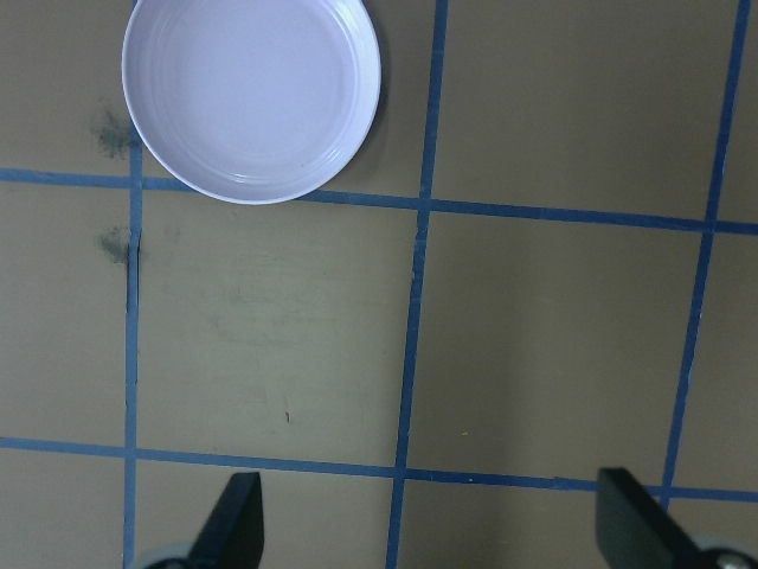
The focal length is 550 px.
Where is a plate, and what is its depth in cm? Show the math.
Location: (251, 94)
Endpoints: (127, 101), (377, 101)
Apparent size = 377 − 127 = 250 px
True size ≈ 19.2 cm
Depth = focal length × true size ÷ apparent size = 550 × 19.2 ÷ 250 = 42.2 cm
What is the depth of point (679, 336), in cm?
47.1
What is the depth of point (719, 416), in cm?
48.1
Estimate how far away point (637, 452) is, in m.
0.485
